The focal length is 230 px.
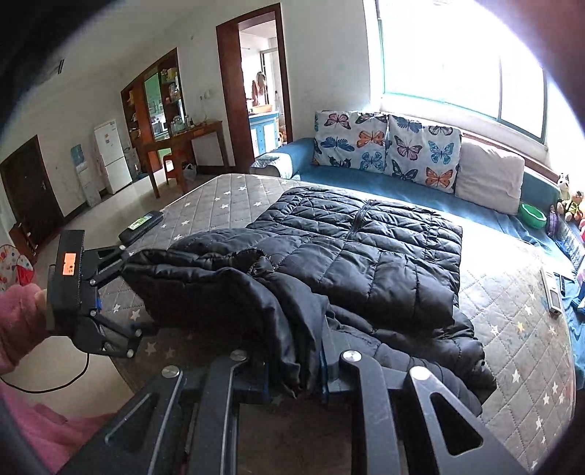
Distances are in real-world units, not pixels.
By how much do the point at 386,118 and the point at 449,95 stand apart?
3.272 ft

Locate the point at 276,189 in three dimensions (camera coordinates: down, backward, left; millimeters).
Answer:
(-164, -595, 45)

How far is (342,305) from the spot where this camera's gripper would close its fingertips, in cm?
14.0

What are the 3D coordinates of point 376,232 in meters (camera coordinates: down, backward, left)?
(-0.031, -0.381, -0.147)

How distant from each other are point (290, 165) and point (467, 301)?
46.63 inches

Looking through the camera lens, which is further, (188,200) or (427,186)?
(427,186)

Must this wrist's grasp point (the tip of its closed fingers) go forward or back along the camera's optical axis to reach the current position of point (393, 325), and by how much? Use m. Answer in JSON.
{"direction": "forward", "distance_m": 0.100}

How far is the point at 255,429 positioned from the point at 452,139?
1.565 m

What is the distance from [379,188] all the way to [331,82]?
89.4cm

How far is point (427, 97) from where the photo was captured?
1421mm

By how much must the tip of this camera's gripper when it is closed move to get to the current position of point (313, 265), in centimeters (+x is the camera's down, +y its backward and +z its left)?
(-1.7, -16.1, -2.5)

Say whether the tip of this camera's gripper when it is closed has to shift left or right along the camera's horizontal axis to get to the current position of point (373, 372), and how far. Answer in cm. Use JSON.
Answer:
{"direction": "right", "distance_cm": 2.6}

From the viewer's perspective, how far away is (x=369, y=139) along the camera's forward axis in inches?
50.46

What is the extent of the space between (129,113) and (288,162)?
11.267 ft

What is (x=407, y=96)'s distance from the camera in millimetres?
1465

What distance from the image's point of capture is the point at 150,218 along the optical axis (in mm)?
525

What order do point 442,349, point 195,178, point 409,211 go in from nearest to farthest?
point 442,349 < point 409,211 < point 195,178

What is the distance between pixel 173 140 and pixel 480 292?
2.238 meters

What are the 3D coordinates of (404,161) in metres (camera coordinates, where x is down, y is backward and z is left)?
(-0.561, -1.227, -0.707)

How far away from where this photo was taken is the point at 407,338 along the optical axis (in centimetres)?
21.1

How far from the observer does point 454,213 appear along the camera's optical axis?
0.962 m

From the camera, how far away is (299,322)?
0.087 m

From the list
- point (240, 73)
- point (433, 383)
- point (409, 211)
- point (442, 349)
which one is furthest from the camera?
point (240, 73)

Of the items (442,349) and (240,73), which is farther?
(240,73)

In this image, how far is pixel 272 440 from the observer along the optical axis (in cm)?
17.3

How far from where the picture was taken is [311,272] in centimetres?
27.9

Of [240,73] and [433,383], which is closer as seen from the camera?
[433,383]
